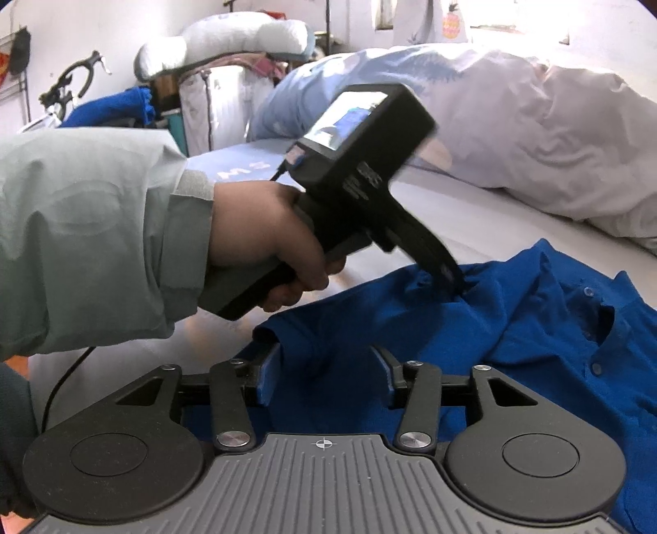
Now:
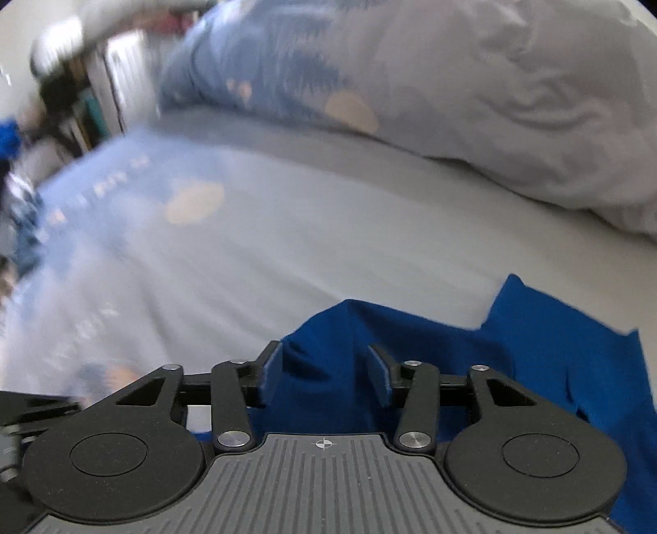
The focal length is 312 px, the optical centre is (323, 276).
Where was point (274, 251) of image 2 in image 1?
hidden
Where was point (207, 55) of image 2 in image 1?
[318, 94]
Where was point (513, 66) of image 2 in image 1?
[540, 126]
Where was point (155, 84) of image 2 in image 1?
[246, 115]
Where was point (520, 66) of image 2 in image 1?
[544, 126]
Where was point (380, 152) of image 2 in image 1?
[453, 181]
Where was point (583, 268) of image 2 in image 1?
[586, 248]
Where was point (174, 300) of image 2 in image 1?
hidden
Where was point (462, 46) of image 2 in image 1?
[509, 113]
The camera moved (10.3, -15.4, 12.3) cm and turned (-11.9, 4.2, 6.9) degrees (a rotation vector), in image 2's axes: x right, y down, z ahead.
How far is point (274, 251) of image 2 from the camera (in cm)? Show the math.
Same point in image 1: hidden, so can't triangulate
Depth ≈ 26.6 cm
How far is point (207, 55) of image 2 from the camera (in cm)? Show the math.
Same point in image 1: (318, 94)
Lens distortion: too large to triangulate
Depth ≈ 47.6 cm
